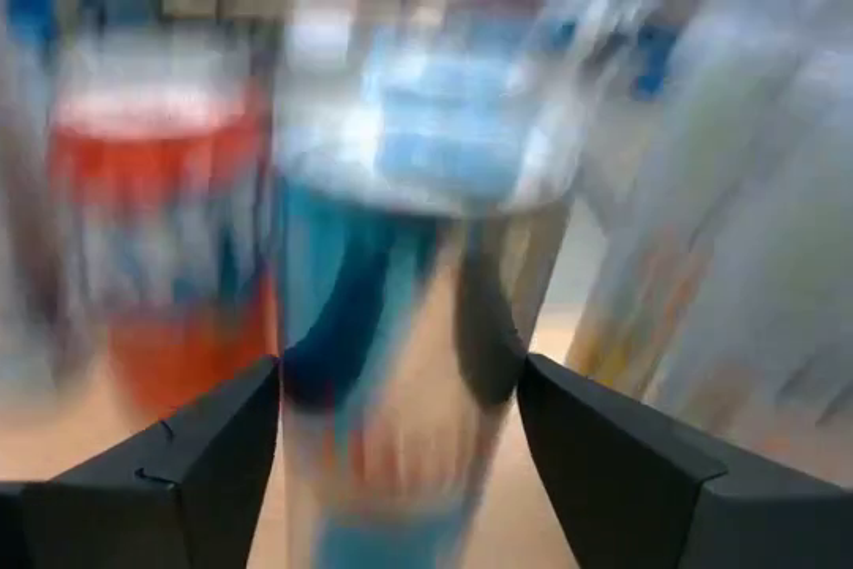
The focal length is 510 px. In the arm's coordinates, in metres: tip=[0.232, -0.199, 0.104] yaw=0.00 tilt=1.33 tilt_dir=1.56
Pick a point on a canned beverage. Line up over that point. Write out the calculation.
Canned beverage: at (158, 127)
Where the gripper would land: (406, 373)
Offset right in the picture: about -0.062 m
Offset up in the picture: about 0.051 m
Picture right, in the arm's axes = (cos(yaw), sin(yaw)) = (cos(0.00), sin(0.00)) = (1.000, 0.000)
Picture up, in the arm's axes = (-sin(yaw), cos(yaw)) = (0.000, 1.000)
Move = offset right * picture right + offset up * picture up = -0.062 * (1.000, 0.000) + 0.051 * (0.000, 1.000) = (-0.062, 0.051) m
New position = tip + move = (0.232, -0.199) + (-0.062, 0.051) = (0.170, -0.148) m
Length of the move = sqrt((-0.062)^2 + 0.051^2) = 0.080 m
Lined up before the move (within 0.02 m)? 0.080 >= 0.02, so no
